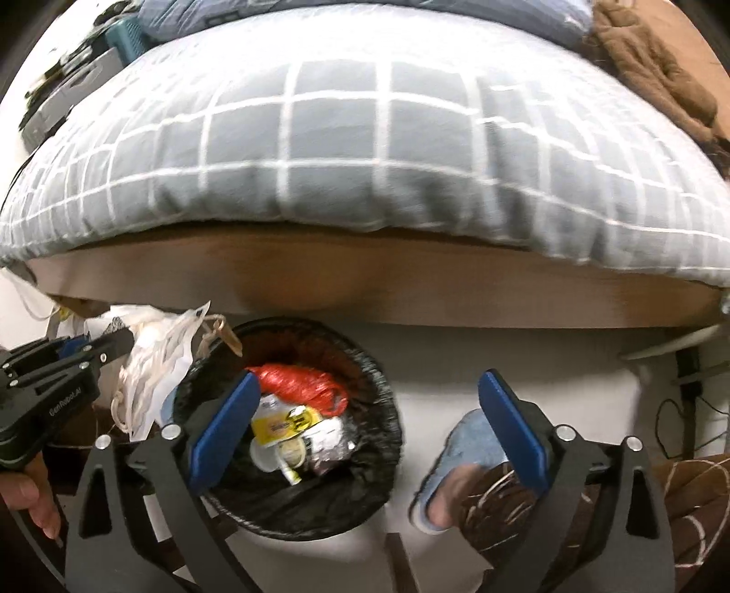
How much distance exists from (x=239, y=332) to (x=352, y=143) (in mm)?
293

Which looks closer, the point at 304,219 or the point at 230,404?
the point at 230,404

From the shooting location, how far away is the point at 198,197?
132 mm

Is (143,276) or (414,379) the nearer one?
(143,276)

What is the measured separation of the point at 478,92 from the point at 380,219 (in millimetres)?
94

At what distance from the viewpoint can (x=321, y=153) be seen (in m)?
0.12

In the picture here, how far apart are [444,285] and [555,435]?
0.19 meters

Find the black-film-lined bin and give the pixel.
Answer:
(379, 438)

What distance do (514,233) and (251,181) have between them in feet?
0.49

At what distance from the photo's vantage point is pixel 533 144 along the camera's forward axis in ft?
0.39

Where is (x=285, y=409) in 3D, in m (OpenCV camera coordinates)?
(-0.139, 0.181, 0.417)

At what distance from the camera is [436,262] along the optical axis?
0.21 meters

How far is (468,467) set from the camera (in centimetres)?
42.0

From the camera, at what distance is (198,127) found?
0.382ft

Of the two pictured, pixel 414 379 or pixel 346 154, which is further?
pixel 414 379

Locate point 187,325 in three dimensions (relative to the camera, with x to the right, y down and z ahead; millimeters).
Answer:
(-116, 18, 149)

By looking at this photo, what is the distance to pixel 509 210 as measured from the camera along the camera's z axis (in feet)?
0.45

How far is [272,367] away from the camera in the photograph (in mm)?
402
